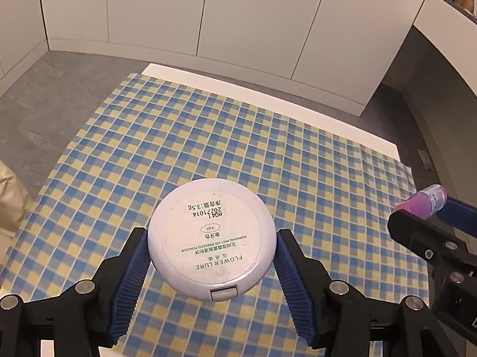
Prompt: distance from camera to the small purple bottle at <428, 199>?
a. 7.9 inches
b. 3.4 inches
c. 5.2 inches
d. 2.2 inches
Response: c

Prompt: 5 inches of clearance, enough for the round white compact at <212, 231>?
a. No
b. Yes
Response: b

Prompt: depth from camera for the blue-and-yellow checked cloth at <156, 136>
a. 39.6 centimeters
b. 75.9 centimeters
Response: a

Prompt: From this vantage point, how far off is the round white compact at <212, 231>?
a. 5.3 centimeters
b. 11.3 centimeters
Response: b

